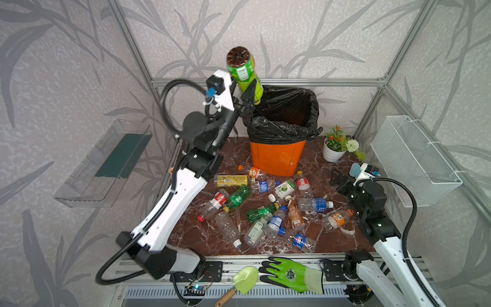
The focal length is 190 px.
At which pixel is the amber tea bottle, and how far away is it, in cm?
(296, 219), 82.5 cm
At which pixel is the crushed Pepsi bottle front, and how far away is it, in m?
(303, 242), 0.771 m
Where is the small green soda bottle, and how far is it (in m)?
(252, 215), 0.837 m
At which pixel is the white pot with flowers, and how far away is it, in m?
(336, 143), 1.005 m
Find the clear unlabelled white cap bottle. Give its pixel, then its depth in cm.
(226, 226), 81.6 cm
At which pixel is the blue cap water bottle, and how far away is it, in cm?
(272, 228), 81.7 cm
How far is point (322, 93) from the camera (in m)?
1.039
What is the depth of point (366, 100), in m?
1.070
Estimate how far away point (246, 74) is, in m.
0.440
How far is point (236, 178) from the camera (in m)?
0.966
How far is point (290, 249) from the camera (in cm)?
80.6
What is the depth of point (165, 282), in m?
0.733
